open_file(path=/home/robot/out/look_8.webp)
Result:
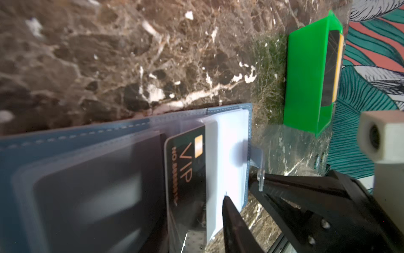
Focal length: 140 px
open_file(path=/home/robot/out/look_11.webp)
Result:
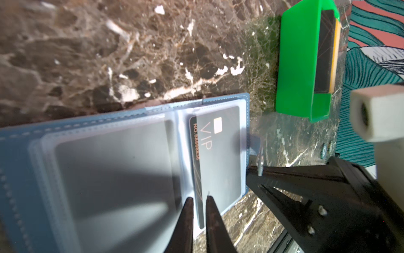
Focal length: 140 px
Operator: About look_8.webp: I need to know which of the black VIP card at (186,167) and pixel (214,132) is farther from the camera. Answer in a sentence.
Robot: Pixel (214,132) lies farther out.
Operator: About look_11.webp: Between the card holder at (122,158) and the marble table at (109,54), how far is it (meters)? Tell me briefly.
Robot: Estimated: 0.050m.
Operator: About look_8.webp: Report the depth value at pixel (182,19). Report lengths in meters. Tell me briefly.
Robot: Close to 0.084m.
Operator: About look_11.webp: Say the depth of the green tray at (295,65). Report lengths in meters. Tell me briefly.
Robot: Maybe 0.163m.
